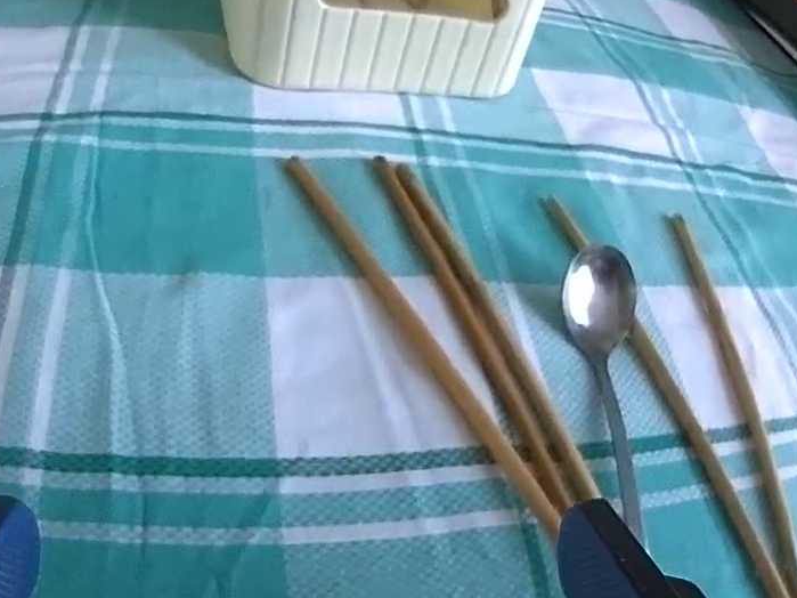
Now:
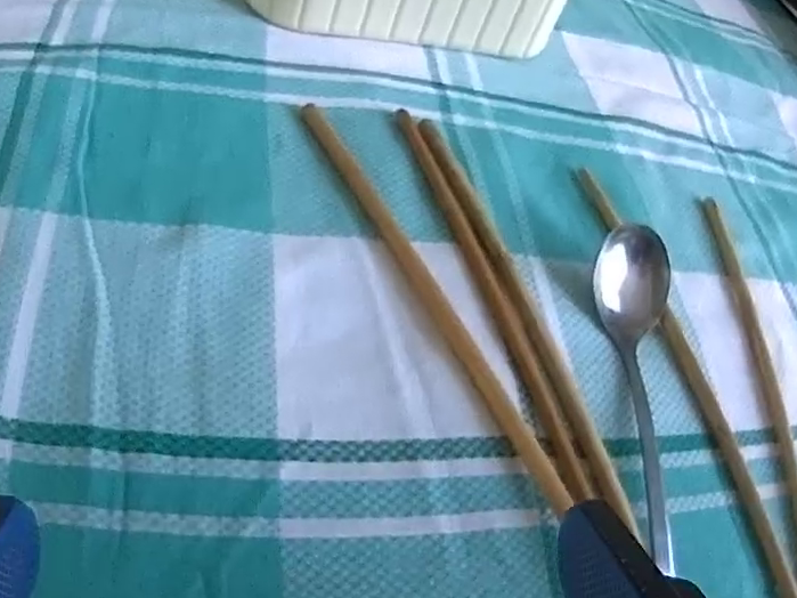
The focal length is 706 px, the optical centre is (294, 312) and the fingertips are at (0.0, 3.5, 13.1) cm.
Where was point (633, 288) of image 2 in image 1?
[600, 304]
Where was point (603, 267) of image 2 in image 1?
[571, 287]
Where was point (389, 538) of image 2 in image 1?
[381, 540]
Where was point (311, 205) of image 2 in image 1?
[299, 250]
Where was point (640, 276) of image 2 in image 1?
[606, 293]
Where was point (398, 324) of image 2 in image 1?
[382, 351]
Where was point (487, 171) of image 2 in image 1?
[461, 207]
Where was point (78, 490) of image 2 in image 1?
[101, 509]
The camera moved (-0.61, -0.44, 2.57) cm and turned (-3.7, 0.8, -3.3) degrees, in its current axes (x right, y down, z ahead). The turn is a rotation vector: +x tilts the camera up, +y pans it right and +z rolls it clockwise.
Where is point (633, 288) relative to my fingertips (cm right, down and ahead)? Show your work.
Same point in image 1: (600, 304)
Lens distortion: too large to triangulate
Estimated depth ≈ 24.1 cm
Right of the camera ≈ 12.6 cm
Down from the camera ≈ -0.9 cm
From the fingertips = (right, down, depth) - fingertips = (12.6, -0.9, 24.1) - (0.0, 3.5, 13.1) = (12.6, -4.4, 11.0) cm
Between the fingers? no
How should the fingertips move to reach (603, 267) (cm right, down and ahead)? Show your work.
Same point in image 1: (571, 287)
Lens distortion: too large to triangulate
Estimated depth ≈ 24.0 cm
Right of the camera ≈ 11.3 cm
Down from the camera ≈ -1.7 cm
From the fingertips = (right, down, depth) - fingertips = (11.3, -1.7, 24.0) - (0.0, 3.5, 13.1) = (11.3, -5.2, 10.9) cm
Between the fingers? no
